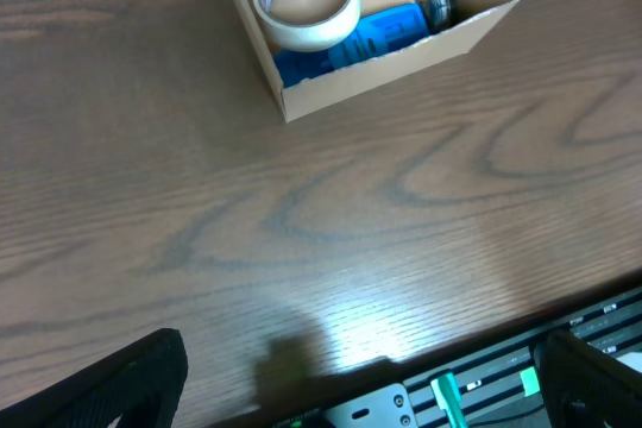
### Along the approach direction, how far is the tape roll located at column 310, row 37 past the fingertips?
Projected onto the approach axis, the distance from the fingertips to the tape roll located at column 310, row 37 comes to 27.6 cm.

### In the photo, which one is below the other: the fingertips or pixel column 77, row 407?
Pixel column 77, row 407 appears below the fingertips in the photo.

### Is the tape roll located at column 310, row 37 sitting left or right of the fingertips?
To center on the tape roll located at column 310, row 37, the arm must translate left.

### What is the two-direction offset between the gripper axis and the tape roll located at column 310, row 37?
Aligning the claw with the tape roll located at column 310, row 37 in the gripper's own frame takes 4.0 cm to the left and 6.5 cm up.

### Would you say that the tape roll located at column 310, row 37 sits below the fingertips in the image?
No.

